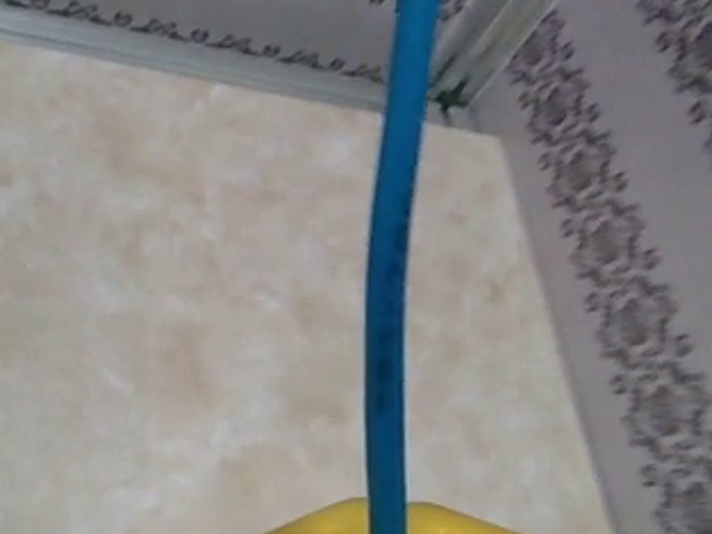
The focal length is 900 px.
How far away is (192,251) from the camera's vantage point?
54.1cm

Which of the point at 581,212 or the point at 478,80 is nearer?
the point at 581,212

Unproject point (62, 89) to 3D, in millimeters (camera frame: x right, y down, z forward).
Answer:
(-185, -112, 560)

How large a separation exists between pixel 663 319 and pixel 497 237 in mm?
150

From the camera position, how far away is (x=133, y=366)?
487 millimetres

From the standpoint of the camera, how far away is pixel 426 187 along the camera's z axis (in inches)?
25.91

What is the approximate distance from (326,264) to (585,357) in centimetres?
18.8

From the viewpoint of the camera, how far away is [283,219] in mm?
584

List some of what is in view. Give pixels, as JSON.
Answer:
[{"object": "thin blue wire", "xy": [419, 42]}]

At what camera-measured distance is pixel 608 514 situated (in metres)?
0.574

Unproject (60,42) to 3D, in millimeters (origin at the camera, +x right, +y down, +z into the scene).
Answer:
(-202, -154, 605)

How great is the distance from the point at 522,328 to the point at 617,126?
153mm

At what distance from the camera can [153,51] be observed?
0.647 m

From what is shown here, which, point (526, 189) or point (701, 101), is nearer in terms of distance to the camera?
point (701, 101)

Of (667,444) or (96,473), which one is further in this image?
(667,444)

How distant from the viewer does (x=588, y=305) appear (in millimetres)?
611

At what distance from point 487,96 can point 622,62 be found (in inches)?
6.11

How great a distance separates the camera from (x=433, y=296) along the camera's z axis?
0.604 meters
